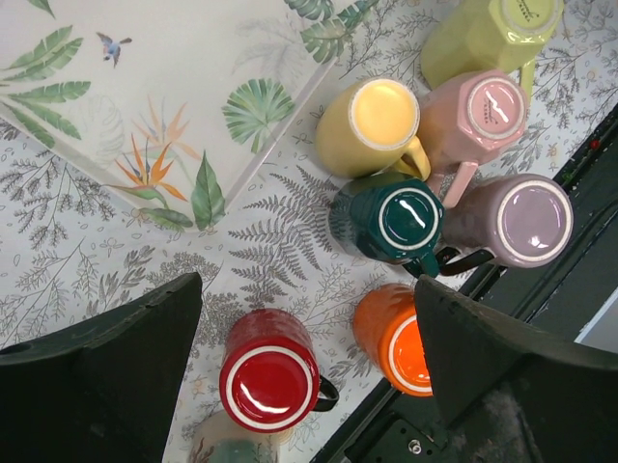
Taking error as where the robot ended minus where it should be, in image x increasing rightward: if it should be at the red mug at [271, 383] but ended at the teal mug at [384, 217], is the error negative or positive?
a. positive
b. negative
=> a
If the image were wrongly displayed as its mirror image, which way would one look from the yellow mug at [368, 127] to find the red mug at [271, 383], right or left?
a. left
b. right
=> b
To move the leaf-print tray at [166, 98] toward the frame edge it is already nearest, should the wrist yaw right or left?
a. right
b. left
=> a
Suppose the image is mirrored top-to-bottom; is the yellow mug at [368, 127] then positioned higher in it than the teal mug at [384, 217]?
a. no
b. yes
=> a
Sweeping upward from the bottom border of the picture, would the teal mug at [384, 217] be reached before the red mug at [271, 383]?
a. yes
b. no
=> b
